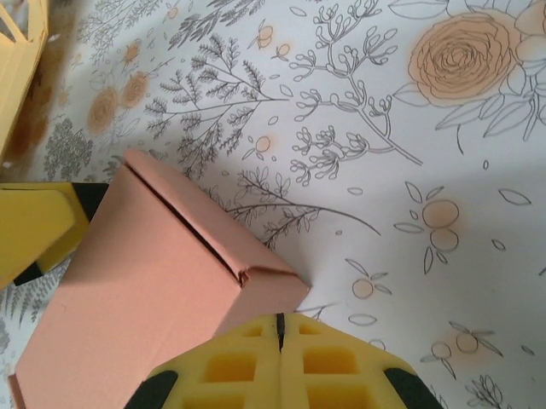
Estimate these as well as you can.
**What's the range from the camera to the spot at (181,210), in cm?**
14.3

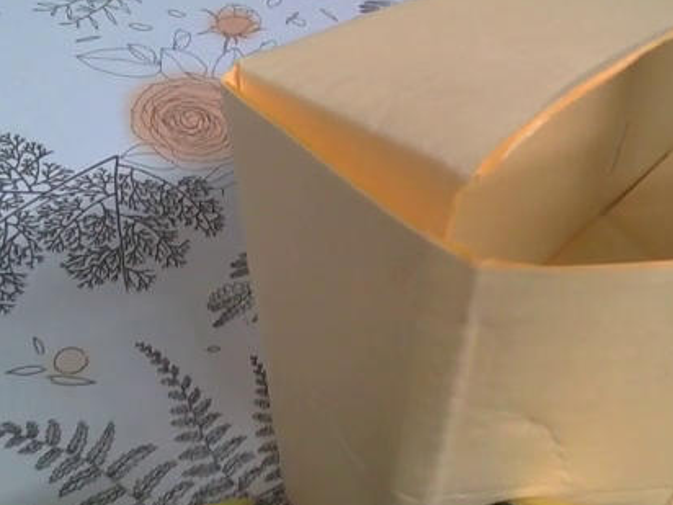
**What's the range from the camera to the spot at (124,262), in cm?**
17.6

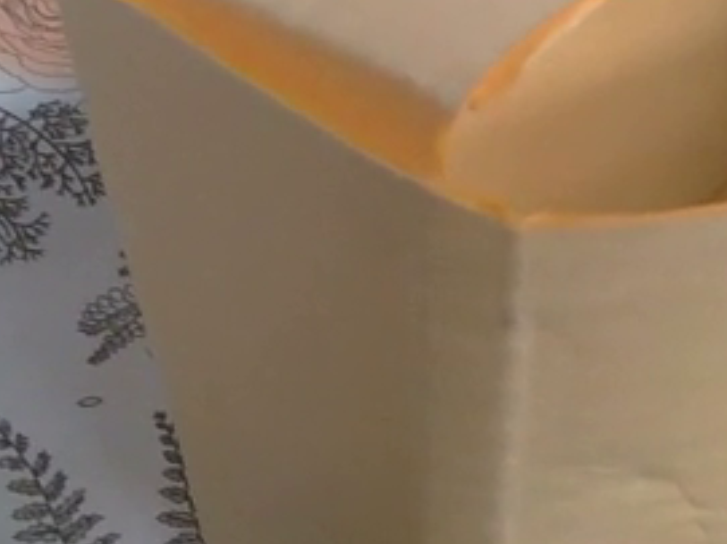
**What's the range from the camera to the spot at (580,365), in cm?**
6.4

